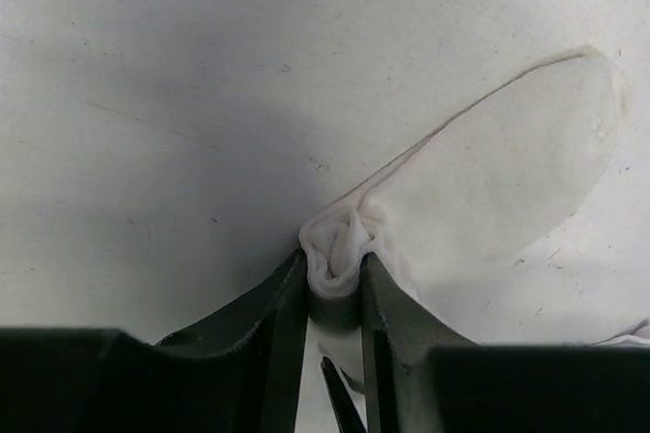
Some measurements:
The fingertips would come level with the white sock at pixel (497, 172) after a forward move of 0.042 metres.
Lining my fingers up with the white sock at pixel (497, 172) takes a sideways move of 0.065 metres to the right.
